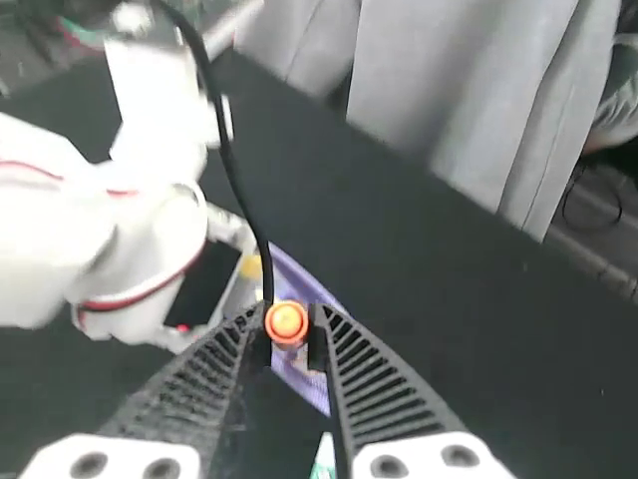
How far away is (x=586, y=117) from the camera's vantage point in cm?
57.7

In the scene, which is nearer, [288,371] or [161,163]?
[161,163]

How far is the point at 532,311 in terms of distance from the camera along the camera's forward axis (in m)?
0.416

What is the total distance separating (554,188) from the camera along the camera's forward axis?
639 millimetres

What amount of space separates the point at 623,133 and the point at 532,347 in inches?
30.31

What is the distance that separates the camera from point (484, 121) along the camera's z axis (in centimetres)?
58.6

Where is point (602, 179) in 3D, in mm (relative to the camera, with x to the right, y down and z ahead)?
(952, -179, 1495)

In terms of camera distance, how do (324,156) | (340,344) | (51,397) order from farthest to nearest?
1. (324,156)
2. (51,397)
3. (340,344)

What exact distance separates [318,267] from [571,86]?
0.397m

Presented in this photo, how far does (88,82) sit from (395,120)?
410 millimetres

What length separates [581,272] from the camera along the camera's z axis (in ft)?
1.445

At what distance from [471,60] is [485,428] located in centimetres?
43.4

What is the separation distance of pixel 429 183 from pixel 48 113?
1.450 feet

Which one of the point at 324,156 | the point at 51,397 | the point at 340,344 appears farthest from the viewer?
the point at 324,156

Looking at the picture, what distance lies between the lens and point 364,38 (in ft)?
2.052

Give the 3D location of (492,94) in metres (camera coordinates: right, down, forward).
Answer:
(0.226, -0.175, 0.571)

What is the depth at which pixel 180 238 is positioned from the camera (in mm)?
131

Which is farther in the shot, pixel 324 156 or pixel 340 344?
pixel 324 156

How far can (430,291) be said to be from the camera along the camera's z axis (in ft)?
1.382

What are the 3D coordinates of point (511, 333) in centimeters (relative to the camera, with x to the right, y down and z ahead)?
(17.7, 8.9, 40.4)

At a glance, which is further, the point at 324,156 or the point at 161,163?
the point at 324,156

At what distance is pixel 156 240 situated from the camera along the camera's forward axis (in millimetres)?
131

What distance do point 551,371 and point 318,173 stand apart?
288mm
